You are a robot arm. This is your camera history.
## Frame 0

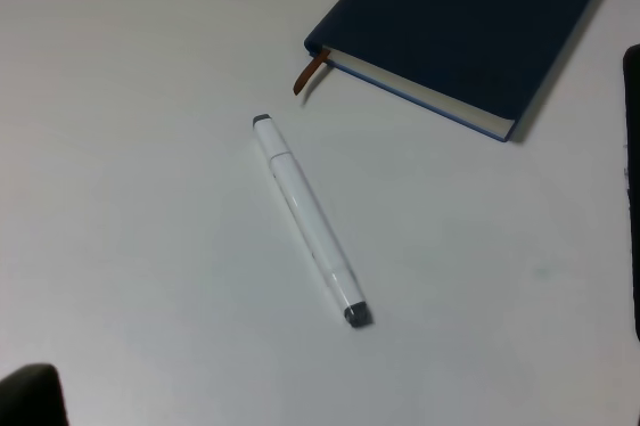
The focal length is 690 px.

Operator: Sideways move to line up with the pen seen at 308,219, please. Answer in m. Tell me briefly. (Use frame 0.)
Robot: Roughly 0.013 meters left.
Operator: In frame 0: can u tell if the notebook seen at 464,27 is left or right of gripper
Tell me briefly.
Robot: Easy: right.
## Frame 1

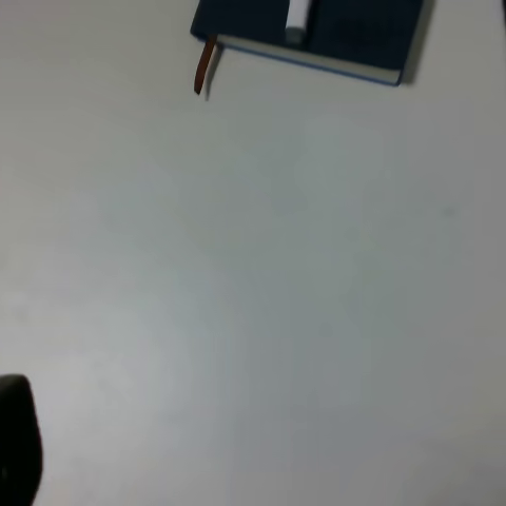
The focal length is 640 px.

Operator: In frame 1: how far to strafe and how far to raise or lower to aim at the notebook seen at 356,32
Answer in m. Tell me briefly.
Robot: Correction is 0.053 meters right and 0.044 meters up.
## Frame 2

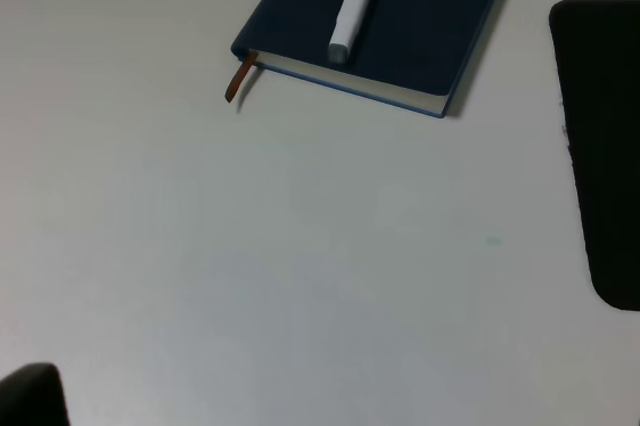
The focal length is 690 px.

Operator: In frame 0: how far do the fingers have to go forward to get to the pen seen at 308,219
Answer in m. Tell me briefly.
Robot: 0.284 meters.
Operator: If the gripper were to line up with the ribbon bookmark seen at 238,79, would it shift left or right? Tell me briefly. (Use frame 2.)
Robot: Easy: left.
